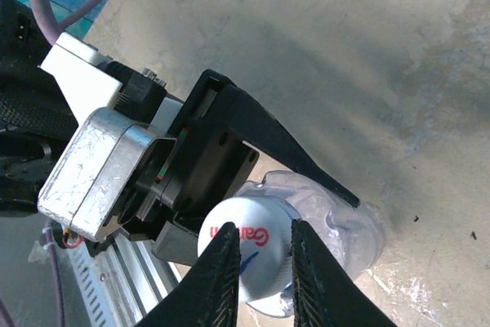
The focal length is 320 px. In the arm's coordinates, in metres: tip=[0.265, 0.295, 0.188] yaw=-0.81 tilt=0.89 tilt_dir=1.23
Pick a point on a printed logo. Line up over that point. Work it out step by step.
Printed logo: pixel (247, 233)
Spot straight below the gripper: (266, 238)
Offset right in the picture ≈ -0.005 m
Offset up in the picture ≈ 0.002 m
Picture right, in the arm's axes = (cos(yaw), sin(yaw)) = (cos(-0.81), sin(-0.81)) = (0.689, -0.724)
Picture up, in the arm's axes = (-sin(yaw), cos(yaw)) = (0.724, 0.689)
Move = offset right × picture right + offset up × picture up = -0.005 × (0.689, -0.724) + 0.002 × (0.724, 0.689) = (-0.002, 0.005) m
Goal = tip + move = (0.265, 0.295) + (-0.002, 0.005) = (0.263, 0.300) m
Distance to move = √((-0.002)² + 0.005²) = 0.005 m
Lined up to begin with (within 0.02 m)? 0.005 < 0.02, so yes
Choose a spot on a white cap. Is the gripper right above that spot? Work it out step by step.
White cap: pixel (262, 219)
Spot straight below the gripper: (266, 238)
Offset right in the picture ≈ -0.001 m
Offset up in the picture ≈ 0.006 m
Picture right, in the arm's axes = (cos(yaw), sin(yaw)) = (cos(-0.81), sin(-0.81)) = (0.689, -0.724)
Picture up, in the arm's axes = (-sin(yaw), cos(yaw)) = (0.724, 0.689)
Move = offset right × picture right + offset up × picture up = -0.001 × (0.689, -0.724) + 0.006 × (0.724, 0.689) = (0.004, 0.005) m
Goal = tip + move = (0.265, 0.295) + (0.004, 0.005) = (0.269, 0.300) m
Distance to move = √(0.004² + 0.005²) = 0.006 m
Lined up (within 0.02 m)? 0.006 < 0.02, so yes
